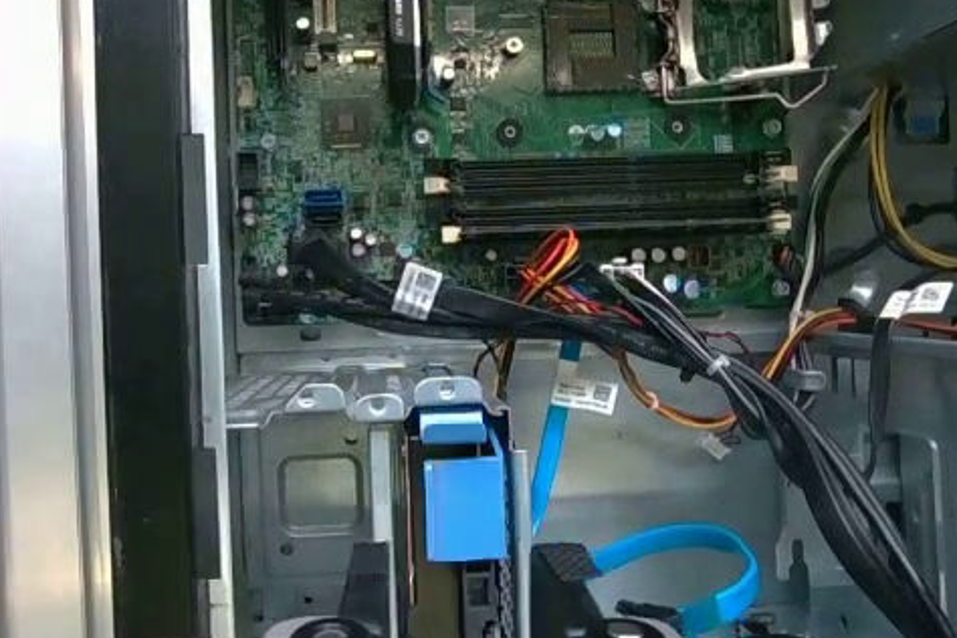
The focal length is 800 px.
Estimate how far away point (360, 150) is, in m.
0.349
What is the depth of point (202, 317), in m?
0.195
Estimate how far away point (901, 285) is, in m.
0.364
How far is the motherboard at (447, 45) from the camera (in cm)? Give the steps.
Physical size ≈ 24.3 cm
Opposite edges: (231, 45), (788, 45)
Size in the image = 788 - 231 = 557 px
Distance = focal length · physical size / size in the image = 800 · 24.3 / 557 = 34.9 cm
